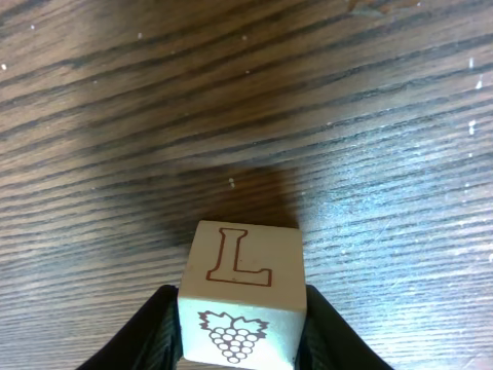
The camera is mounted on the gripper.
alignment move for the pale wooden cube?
4 mm to the right, 14 mm up.

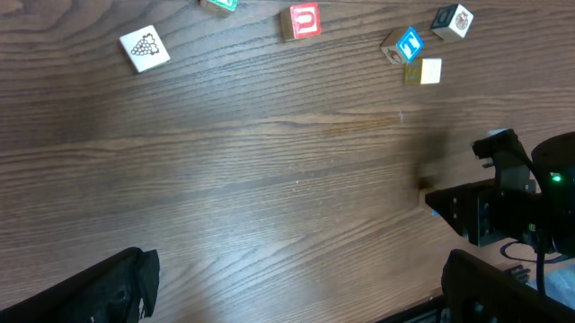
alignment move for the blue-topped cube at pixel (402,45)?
133 mm to the right, 46 mm up.

